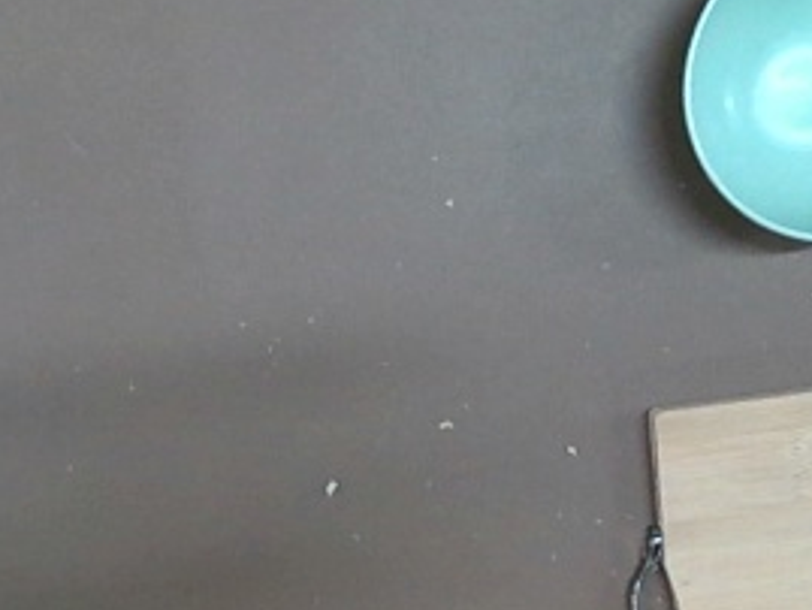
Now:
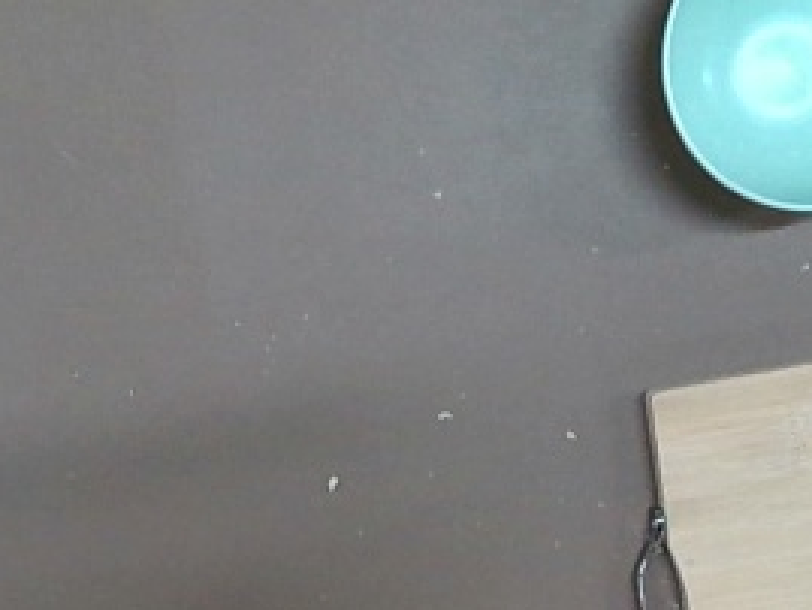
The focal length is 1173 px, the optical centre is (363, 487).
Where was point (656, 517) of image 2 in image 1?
[654, 536]
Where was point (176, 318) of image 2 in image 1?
[180, 316]
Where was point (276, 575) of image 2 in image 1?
[270, 576]
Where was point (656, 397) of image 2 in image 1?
[660, 416]
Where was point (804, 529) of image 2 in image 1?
[801, 556]
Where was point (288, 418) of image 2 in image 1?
[289, 420]
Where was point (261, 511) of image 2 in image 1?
[258, 512]
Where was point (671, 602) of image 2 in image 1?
out of view
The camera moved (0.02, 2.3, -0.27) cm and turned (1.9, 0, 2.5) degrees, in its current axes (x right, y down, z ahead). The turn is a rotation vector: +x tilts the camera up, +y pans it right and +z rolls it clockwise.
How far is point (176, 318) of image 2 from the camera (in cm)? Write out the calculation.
In image 1: (180, 316)
Lens distortion: small
Corrected for the turn = (180, 316) rotated by (-1.9, 0, -2.5) degrees = (174, 364)
Disparity in y = 364 - 318 = 46 px
Pixels from centre = 364 - 487 = -123 px
Depth = (focal length · move down - pixels from centre · move ahead) / disparity = (1173 · 2.3 - (-123) · (-0.27)) / 46 = (2697.9 - 33.21) / 46 = 2664.69 / 46 = 57.9 cm
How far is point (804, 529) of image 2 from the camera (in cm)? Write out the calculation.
In image 1: (801, 556)
Lens distortion: small
Corrected for the turn = (801, 556) rotated by (-1.9, 0, -2.5) degrees = (805, 576)
Disparity in y = 576 - 529 = 47 px
Pixels from centre = 576 - 487 = 89 px
Depth = (focal length · move down - pixels from centre · move ahead) / disparity = (1173 · 2.3 - 89 · (-0.27)) / 47 = (2697.9 - (-24.03)) / 47 = 2721.93 / 47 = 57.9 cm
